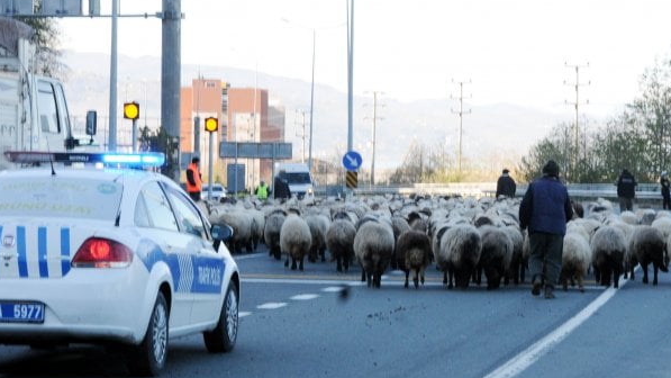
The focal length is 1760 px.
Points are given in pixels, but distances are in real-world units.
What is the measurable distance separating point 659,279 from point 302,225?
20.8ft

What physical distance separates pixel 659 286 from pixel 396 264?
17.9 ft

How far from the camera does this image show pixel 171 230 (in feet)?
43.7

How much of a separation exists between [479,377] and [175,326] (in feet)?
7.52

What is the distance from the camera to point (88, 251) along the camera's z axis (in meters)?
12.0

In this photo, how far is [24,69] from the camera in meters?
25.9

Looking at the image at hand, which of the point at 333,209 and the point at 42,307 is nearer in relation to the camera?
the point at 42,307

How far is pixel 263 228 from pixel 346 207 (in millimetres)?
1945

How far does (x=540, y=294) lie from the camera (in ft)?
76.0

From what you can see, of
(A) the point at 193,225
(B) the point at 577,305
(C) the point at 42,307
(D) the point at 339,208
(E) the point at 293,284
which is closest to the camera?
(C) the point at 42,307

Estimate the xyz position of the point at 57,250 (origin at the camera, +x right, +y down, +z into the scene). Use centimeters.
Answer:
(-188, 42, 1193)

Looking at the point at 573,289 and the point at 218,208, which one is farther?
the point at 218,208

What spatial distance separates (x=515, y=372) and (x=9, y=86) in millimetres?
14048

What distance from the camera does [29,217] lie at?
40.1 ft

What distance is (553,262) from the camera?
22.8 meters

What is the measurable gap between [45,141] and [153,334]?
15.0m

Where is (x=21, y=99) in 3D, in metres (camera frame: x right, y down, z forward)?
(-4.59, -1.31, 25.79)

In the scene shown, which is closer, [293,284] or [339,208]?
[293,284]

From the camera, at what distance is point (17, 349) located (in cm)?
1453

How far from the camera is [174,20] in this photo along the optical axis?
39682mm

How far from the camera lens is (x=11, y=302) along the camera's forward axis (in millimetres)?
11857

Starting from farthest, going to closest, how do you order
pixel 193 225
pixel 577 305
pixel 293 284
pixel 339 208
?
pixel 339 208, pixel 293 284, pixel 577 305, pixel 193 225

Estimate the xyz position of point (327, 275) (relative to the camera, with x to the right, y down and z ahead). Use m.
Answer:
(-0.12, 1.35, 27.67)
